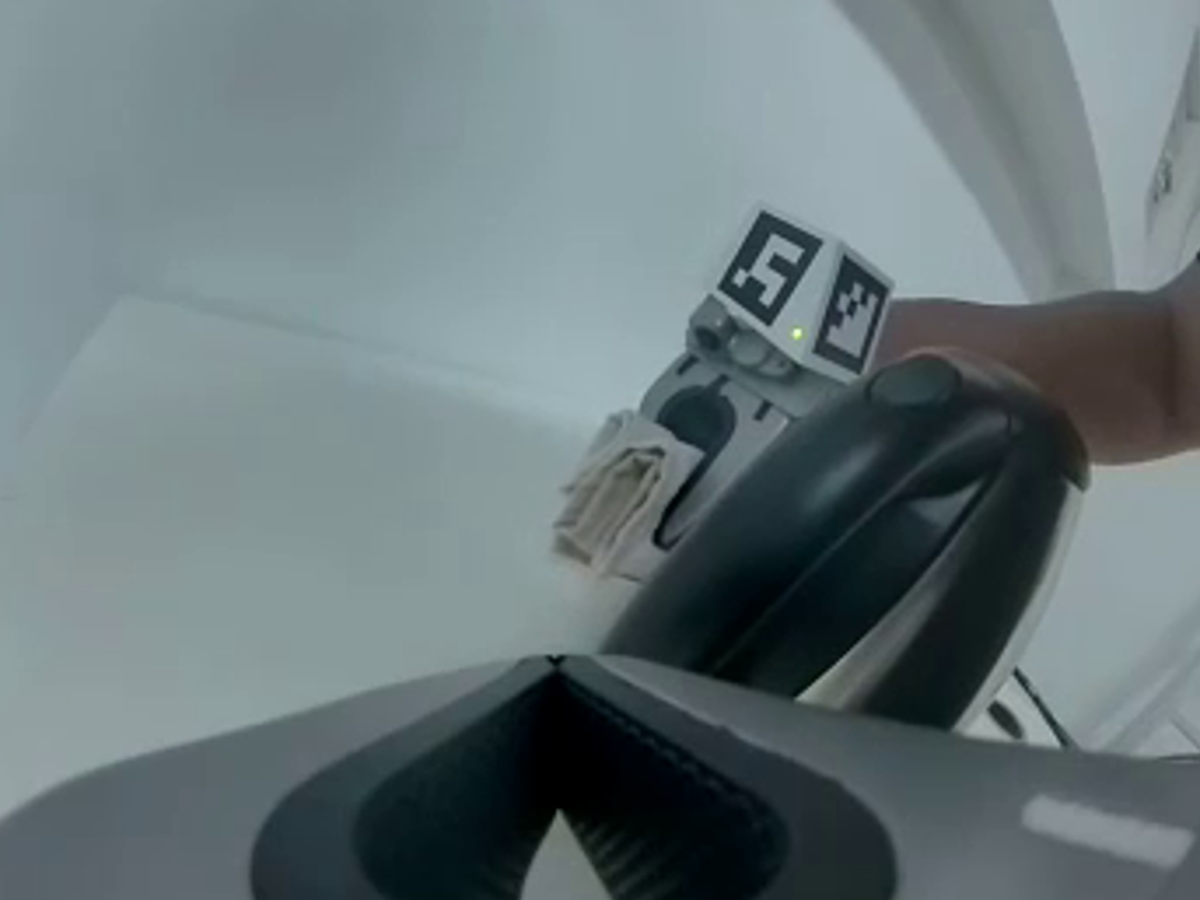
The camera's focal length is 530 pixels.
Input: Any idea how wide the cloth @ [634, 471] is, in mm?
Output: The cloth @ [634, 471] is roughly 50 millimeters across.
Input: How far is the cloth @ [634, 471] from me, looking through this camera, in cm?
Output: The z-distance from the camera to the cloth @ [634, 471] is 26.0 centimeters.
